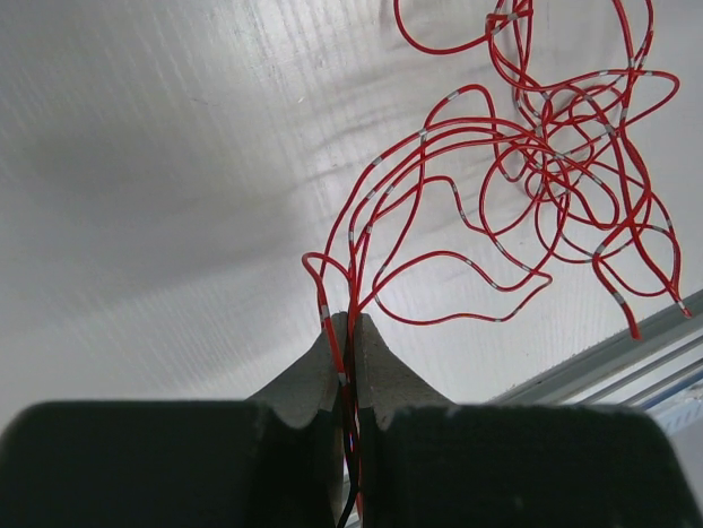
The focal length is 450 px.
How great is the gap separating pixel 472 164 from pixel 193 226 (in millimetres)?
112

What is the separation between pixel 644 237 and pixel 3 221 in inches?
11.46

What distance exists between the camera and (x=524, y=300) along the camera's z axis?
0.763 feet

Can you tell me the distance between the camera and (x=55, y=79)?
0.402 feet

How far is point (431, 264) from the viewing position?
0.654 ft

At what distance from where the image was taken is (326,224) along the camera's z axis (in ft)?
0.564

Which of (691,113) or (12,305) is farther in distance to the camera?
(691,113)

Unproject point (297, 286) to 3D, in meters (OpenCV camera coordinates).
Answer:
(-0.022, 0.009, 0.181)

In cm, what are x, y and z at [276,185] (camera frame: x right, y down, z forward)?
(-2.7, -2.8, 15.8)

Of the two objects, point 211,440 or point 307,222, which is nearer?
point 211,440

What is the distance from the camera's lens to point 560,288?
239mm

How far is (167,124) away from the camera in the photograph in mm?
137

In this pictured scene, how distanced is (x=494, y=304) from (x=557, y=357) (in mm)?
78

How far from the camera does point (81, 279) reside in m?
0.150

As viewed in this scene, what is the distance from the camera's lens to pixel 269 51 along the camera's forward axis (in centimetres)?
13.7

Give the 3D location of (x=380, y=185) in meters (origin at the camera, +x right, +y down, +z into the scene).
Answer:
(0.011, -0.029, 0.168)

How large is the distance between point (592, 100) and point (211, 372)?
0.643ft

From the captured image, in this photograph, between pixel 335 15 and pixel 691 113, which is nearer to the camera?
pixel 335 15

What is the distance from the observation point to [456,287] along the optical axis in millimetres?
212

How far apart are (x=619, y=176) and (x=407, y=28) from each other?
0.120m

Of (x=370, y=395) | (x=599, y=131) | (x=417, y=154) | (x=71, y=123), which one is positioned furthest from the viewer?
(x=599, y=131)

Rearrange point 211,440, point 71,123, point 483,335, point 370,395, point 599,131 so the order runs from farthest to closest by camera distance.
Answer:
point 483,335
point 599,131
point 71,123
point 370,395
point 211,440

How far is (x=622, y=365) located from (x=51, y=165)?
34.1 centimetres
